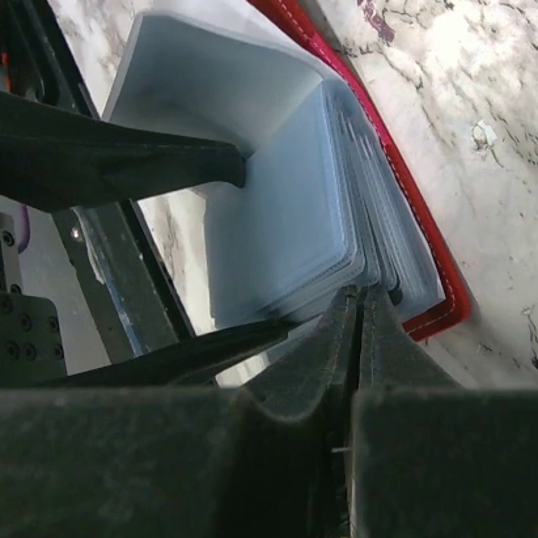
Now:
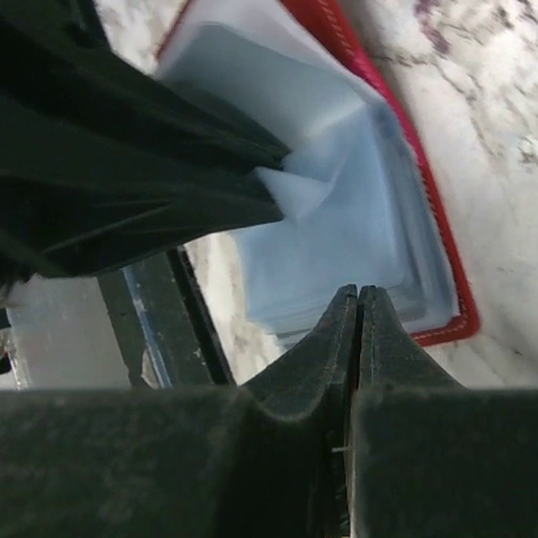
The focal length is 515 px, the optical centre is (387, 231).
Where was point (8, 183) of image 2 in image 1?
out of view
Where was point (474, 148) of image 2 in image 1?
[427, 138]
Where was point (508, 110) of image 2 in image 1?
[457, 96]
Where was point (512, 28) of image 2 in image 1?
[454, 8]
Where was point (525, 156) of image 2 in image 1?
[478, 143]
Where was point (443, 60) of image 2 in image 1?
[388, 48]
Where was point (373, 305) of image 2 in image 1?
on the gripper
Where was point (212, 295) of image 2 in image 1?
[191, 305]
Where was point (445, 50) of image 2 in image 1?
[390, 37]
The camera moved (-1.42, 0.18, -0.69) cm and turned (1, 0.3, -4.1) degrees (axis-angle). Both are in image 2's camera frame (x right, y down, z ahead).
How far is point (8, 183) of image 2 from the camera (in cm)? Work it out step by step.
Same point in image 1: out of view, so can't triangulate
Depth by eye ≈ 14.6 cm
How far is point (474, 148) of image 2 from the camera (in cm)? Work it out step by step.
Same point in image 1: (427, 138)
Lens distortion: small
Without the rotation = (427, 138) rotated by (-1, -0.3, 4.1) degrees = (430, 150)
Disparity in x = 430 - 474 = -44 px
Pixels from centre = 430 - 387 = 43 px
Depth = (focal length · move right - pixels from centre · move ahead) / disparity = (515 · (-1.42) - 43 · (-0.69)) / (-44) = (-731.3 - (-29.67)) / (-44) = -701.63 / (-44) = 15.9 cm
